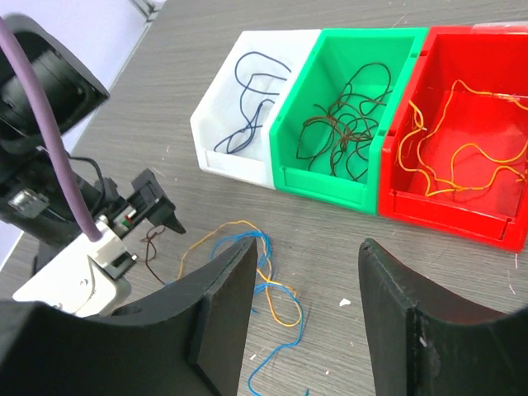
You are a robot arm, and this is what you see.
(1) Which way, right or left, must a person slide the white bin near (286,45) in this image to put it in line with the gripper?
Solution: Right.
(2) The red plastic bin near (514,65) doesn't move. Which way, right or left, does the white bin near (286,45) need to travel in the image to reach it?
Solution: Right.
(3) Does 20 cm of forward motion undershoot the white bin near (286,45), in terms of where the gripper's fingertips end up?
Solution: Yes.
